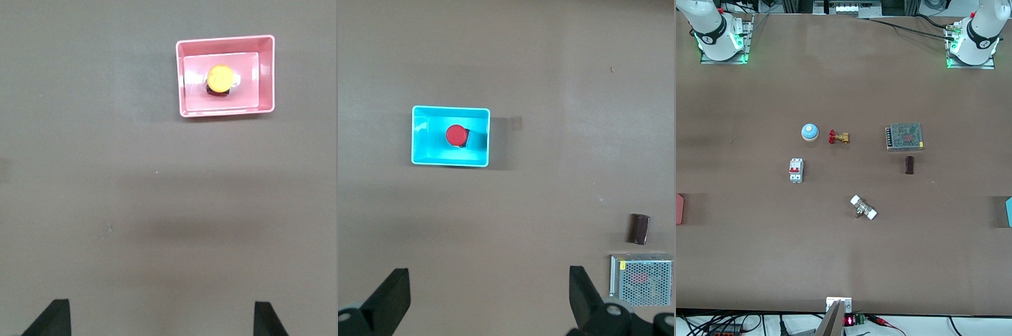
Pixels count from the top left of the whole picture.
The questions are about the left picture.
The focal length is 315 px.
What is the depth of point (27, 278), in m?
0.622
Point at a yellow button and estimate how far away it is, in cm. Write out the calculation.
Pixel: (219, 78)
Endpoints: (220, 64), (220, 93)
Span in the image = 93 - 64 = 29 px
Real span ≈ 4.0 cm
Distance = focal length * real span / span in the image = 315 * 4.0 / 29 = 43.4 cm
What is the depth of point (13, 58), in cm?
52.4
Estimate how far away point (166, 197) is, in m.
0.580
